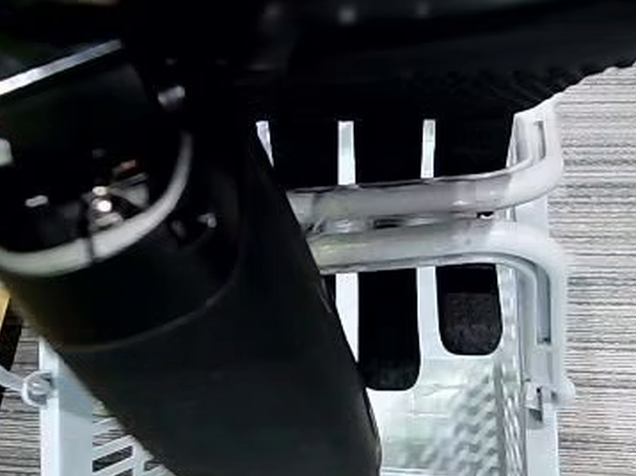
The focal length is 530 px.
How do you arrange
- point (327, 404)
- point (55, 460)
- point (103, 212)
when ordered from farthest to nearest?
point (55, 460) > point (327, 404) > point (103, 212)

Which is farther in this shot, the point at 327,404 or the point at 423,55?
the point at 327,404

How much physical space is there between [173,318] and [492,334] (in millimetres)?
86

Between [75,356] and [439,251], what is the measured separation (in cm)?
6.9

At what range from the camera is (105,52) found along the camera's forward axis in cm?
5.4

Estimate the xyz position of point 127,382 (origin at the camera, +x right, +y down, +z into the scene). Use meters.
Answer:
(-0.023, 0.017, 0.064)

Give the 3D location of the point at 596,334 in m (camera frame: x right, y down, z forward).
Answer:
(0.339, 0.118, 0.630)

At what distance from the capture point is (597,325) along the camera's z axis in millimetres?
635

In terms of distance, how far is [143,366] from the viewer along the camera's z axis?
0.06 metres

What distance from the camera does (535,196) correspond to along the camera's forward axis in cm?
10.7

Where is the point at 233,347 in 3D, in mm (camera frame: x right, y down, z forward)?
(-10, 13, 64)

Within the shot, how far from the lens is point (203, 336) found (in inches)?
2.43

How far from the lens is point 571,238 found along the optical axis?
695 mm

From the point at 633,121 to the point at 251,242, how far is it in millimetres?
853

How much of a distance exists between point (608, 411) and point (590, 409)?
1.9 cm

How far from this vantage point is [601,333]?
0.63m

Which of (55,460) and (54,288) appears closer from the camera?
(54,288)

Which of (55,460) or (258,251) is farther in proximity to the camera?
(55,460)

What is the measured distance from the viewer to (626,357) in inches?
24.05

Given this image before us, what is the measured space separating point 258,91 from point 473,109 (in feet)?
0.13

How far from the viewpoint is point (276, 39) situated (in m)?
0.06

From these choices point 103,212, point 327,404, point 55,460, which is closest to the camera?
point 103,212

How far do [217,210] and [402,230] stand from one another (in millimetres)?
57
